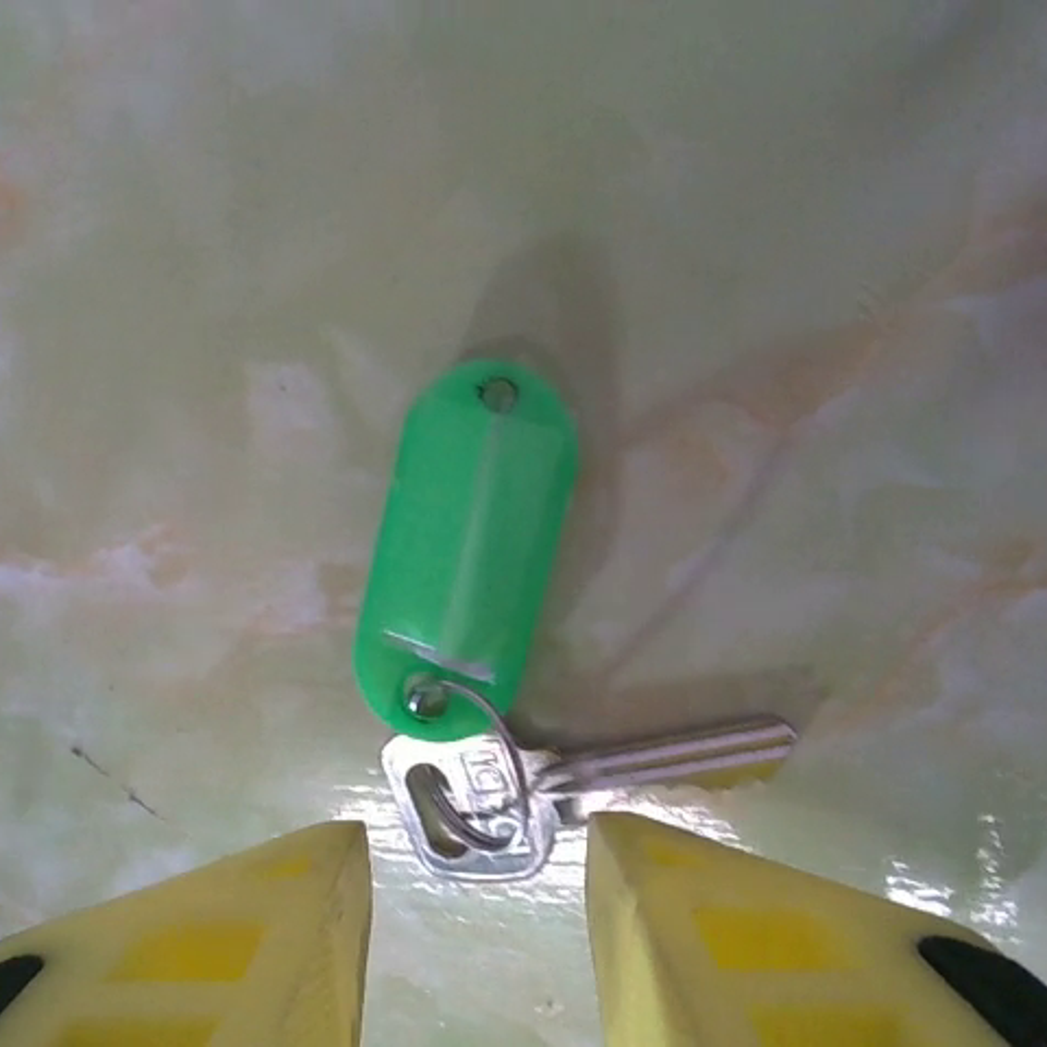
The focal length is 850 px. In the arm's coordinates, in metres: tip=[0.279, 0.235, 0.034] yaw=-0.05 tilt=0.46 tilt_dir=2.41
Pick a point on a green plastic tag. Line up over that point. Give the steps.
Green plastic tag: pixel (470, 531)
Where the gripper would land: (535, 775)
Gap right in the picture ≈ -0.006 m
Gap up in the picture ≈ 0.034 m
Picture right, in the arm's axes = (cos(yaw), sin(yaw)) = (cos(-0.05), sin(-0.05)) = (0.999, -0.050)
Picture up, in the arm's axes = (-sin(yaw), cos(yaw)) = (0.050, 0.999)
Move = gap right * picture right + gap up * picture up = -0.006 * (0.999, -0.050) + 0.034 * (0.050, 0.999) = (-0.004, 0.034) m
Target = tip + move = (0.279, 0.235) + (-0.004, 0.034) = (0.275, 0.269) m
Distance to move = sqrt((-0.004)^2 + 0.034^2) = 0.034 m
Lined up to begin with (within 0.02 m)? 0.034 >= 0.02, so no
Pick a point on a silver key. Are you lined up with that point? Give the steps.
Silver key: pixel (570, 771)
Where the gripper would land: (535, 775)
Gap right in the picture ≈ 0.004 m
Gap up in the picture ≈ 0.000 m
Picture right, in the arm's axes = (cos(yaw), sin(yaw)) = (cos(-0.05), sin(-0.05)) = (0.999, -0.050)
Picture up, in the arm's axes = (-sin(yaw), cos(yaw)) = (0.050, 0.999)
Move = gap right * picture right + gap up * picture up = 0.004 * (0.999, -0.050) + 0.000 * (0.050, 0.999) = (0.004, 0.000) m
Target = tip + move = (0.279, 0.235) + (0.004, 0.000) = (0.283, 0.235) m
Distance to move = sqrt(0.004^2 + 0.000^2) = 0.004 m
Lined up (within 0.02 m)? 0.004 < 0.02, so yes
